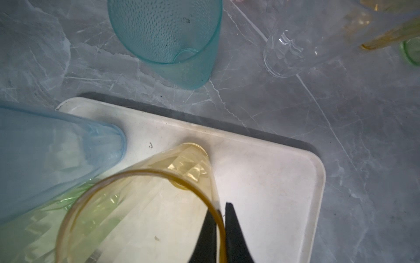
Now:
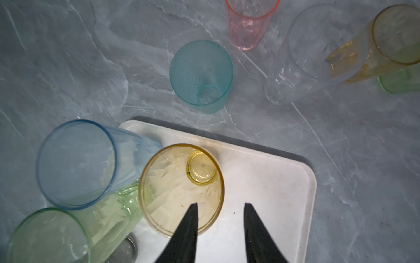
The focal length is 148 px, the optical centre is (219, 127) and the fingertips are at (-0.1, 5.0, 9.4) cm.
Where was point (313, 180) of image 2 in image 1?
[321, 173]
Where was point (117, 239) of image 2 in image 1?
out of view
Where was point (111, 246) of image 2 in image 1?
out of view
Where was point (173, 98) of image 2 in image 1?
[138, 67]
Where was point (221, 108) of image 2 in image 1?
[205, 82]
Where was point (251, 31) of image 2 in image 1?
out of view
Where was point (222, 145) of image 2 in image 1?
[208, 131]
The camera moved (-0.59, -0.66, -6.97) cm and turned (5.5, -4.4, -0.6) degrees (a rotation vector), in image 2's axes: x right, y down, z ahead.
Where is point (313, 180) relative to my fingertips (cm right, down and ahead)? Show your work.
Match in image 1: (321, 173)
Lens distortion: small
With the camera's turn undone = (321, 173) rotated by (-5.5, 4.4, 0.6) degrees = (342, 194)
Shift in x = 342 - 313 = 29 px
Pixels from centre = 342 - 219 = 123 px
Depth = (focal length × move right - pixels from centre × move ahead) / shift = (148 × (-0.59) - 123 × (-6.97)) / 29 = (-87.32 - (-857.31)) / 29 = 769.99 / 29 = 26.6 cm
Right of the camera ≈ 16.8 cm
Down from the camera ≈ 9.1 cm
Offset = (right, down, depth) - fingertips = (16.8, 9.1, 26.6) - (-0.1, 5.0, 9.4) = (16.9, 4.1, 17.2) cm
Would closing now pinch that exact spot? no
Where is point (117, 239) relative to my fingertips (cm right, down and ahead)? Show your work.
Match in image 1: out of view, so can't triangulate
Estimated depth ≈ 18.2 cm
Right of the camera ≈ -12.7 cm
Down from the camera ≈ 13.0 cm
Offset = (right, down, depth) - fingertips = (-12.7, 13.0, 18.2) - (-0.1, 5.0, 9.4) = (-12.6, 8.0, 8.8) cm
Would closing now pinch that exact spot? no
